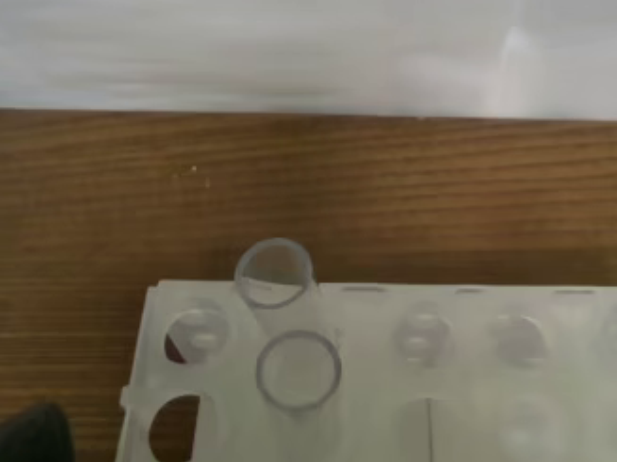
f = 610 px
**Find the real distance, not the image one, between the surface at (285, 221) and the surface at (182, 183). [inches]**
2.2 inches

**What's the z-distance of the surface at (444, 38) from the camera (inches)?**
10.9 inches

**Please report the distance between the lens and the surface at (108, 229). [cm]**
29.4 centimeters

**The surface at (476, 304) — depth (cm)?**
16.8 centimeters

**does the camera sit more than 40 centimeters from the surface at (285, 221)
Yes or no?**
no

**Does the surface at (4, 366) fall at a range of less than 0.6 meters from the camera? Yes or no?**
yes

